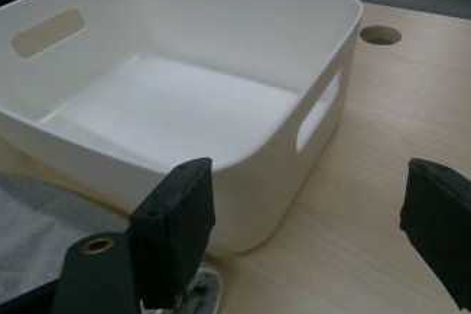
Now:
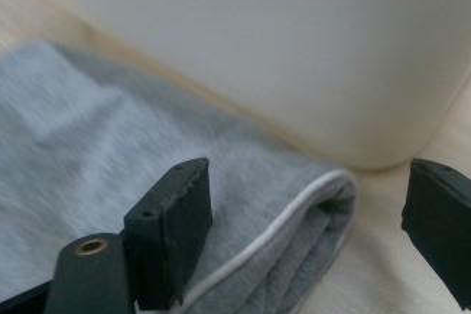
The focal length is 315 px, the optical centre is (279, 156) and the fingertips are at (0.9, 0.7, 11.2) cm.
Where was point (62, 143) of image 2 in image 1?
[3, 266]
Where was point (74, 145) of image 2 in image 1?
[13, 266]
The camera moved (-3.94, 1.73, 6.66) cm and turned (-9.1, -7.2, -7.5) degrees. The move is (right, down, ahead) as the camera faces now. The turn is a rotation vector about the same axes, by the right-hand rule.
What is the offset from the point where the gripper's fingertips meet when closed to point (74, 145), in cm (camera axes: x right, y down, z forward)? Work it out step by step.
Same point in image 1: (13, 266)
Lens distortion: small
Without the rotation = (13, 266) rotated by (9.1, 7.2, 7.5) degrees = (74, 177)
Disparity in y = 177 − 145 = 32 px
Pixels from centre = 177 − 156 = 21 px
Depth = (focal length × move down − pixels from centre × move ahead) / disparity = (315 × 1.73 − 21 × 6.66) / 32 = (544.95 − 139.86) / 32 = 405.09 / 32 = 12.7 cm
Right of the camera = (x − centre x) × depth / focal length = (74 − 279) × 12.7 / 315 = -8.3 cm
Down from the camera = (y − centre y) × depth / focal length = (145 − 156) × 12.7 / 315 = -0.4 cm
Offset = (right, down, depth) − fingertips = (-8.3, -0.4, 12.7) − (0.9, 0.7, 11.2) = (-9.2, -1.1, 1.5) cm
If I closed now, would that point be between the fingertips? no
